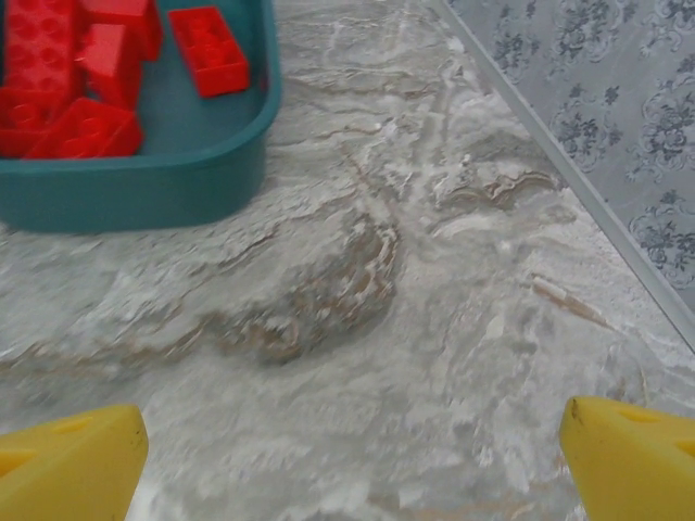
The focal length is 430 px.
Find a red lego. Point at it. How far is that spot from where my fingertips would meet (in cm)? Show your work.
Where the fingertips would meet: at (353, 421), depth ≈ 9.3 cm
Red lego: at (213, 56), depth ≈ 26.8 cm
Ahead = object depth − fingertip depth = 26.8 − 9.3 = 17.5 cm
Right of the fingertips ≈ -8.7 cm
Down from the fingertips ≈ -16.5 cm
Distance = √(ahead² + right² + down²) = √(17.5² + (-8.7)² + (-16.5)²) = 25.6 cm
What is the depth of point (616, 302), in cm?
24.0
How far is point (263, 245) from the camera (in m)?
0.227
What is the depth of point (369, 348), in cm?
20.7
